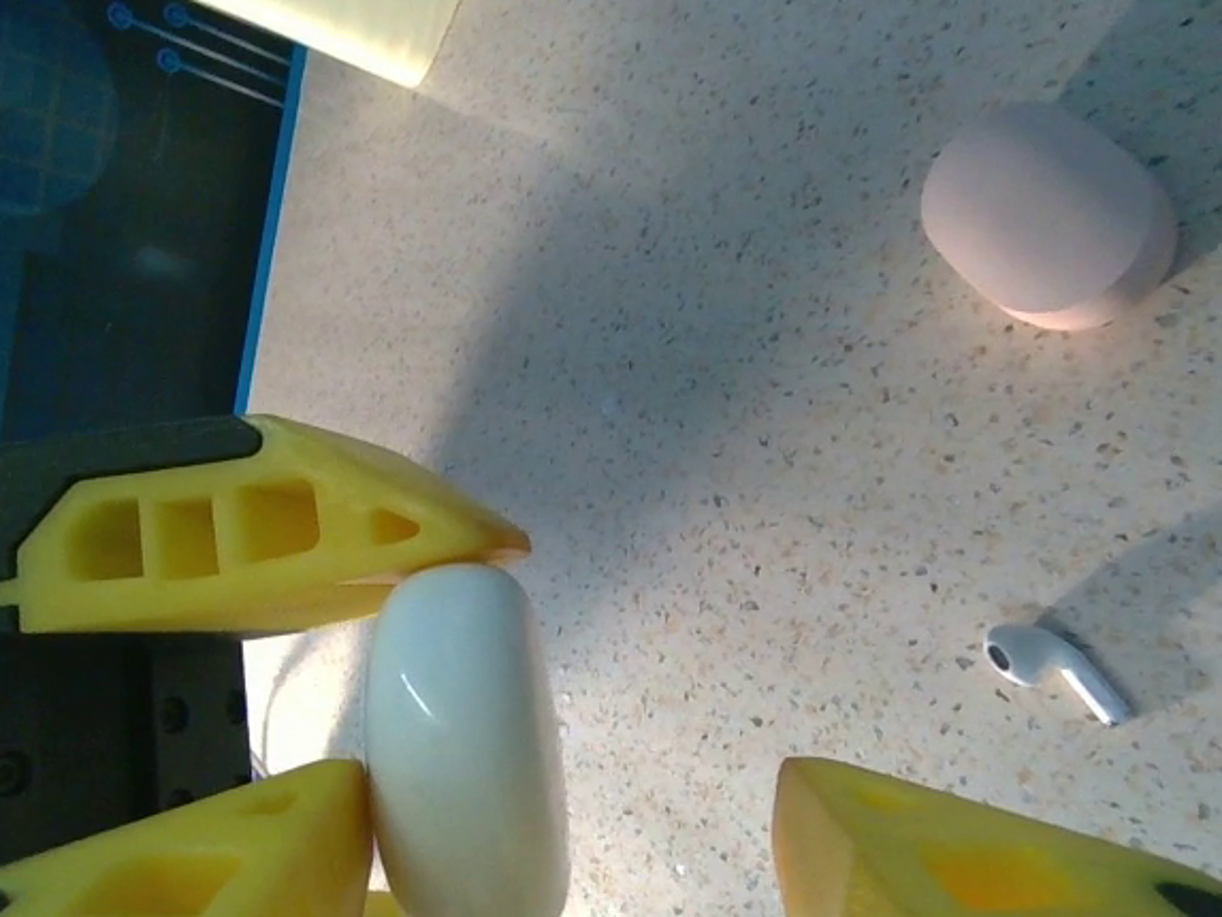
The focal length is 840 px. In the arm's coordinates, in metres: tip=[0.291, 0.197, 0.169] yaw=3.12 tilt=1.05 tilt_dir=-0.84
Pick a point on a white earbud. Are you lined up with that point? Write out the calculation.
White earbud: at (1033, 651)
Spot straight below the gripper: (572, 800)
Offset right in the image ≈ -0.007 m, ignoring height (the point only appears right of the landing spot because of the viewpoint)
Offset up in the image ≈ 0.020 m
Image right, in the arm's axes = (cos(yaw), sin(yaw)) = (cos(3.12), sin(3.12)) = (-1.000, 0.022)
Image up, in the arm's axes = (-sin(yaw), cos(yaw)) = (-0.022, -1.000)
Move = offset right × image right + offset up × image up = -0.007 × (-1.000, 0.022) + 0.020 × (-0.022, -1.000) = (0.007, -0.020) m
Goal = tip + move = (0.291, 0.197) + (0.007, -0.020) = (0.298, 0.177) m
Distance to move = √(0.007² + (-0.020)²) = 0.021 m
Lined up (within 0.02 m)? 0.021 ≥ 0.02, so no
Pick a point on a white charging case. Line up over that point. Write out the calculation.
White charging case: at (468, 760)
Spot straight below the gripper: (572, 800)
Offset right in the image ≈ 0.001 m
Offset up in the image ≈ 0.005 m
Image right, in the arm's axes = (cos(yaw), sin(yaw)) = (cos(3.12), sin(3.12)) = (-1.000, 0.022)
Image up, in the arm's axes = (-sin(yaw), cos(yaw)) = (-0.022, -1.000)
Move = offset right × image right + offset up × image up = 0.001 × (-1.000, 0.022) + 0.005 × (-0.022, -1.000) = (-0.001, -0.005) m
Goal = tip + move = (0.291, 0.197) + (-0.001, -0.005) = (0.290, 0.192) m
Distance to move = √((-0.001)² + (-0.005)²) = 0.005 m
Lined up before the move (within 0.02 m)? 0.005 < 0.02, so yes
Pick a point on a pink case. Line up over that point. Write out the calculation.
Pink case: at (1048, 214)
Spot straight below the gripper: (572, 800)
Offset right in the image ≈ 0.015 m
Offset up in the image ≈ 0.116 m
Image right, in the arm's axes = (cos(yaw), sin(yaw)) = (cos(3.12), sin(3.12)) = (-1.000, 0.022)
Image up, in the arm's axes = (-sin(yaw), cos(yaw)) = (-0.022, -1.000)
Move = offset right × image right + offset up × image up = 0.015 × (-1.000, 0.022) + 0.116 × (-0.022, -1.000) = (-0.018, -0.116) m
Goal = tip + move = (0.291, 0.197) + (-0.018, -0.116) = (0.273, 0.081) m
Distance to move = √((-0.018)² + (-0.116)²) = 0.117 m
Lined up before the move (within 0.02 m)? 0.117 ≥ 0.02, so no
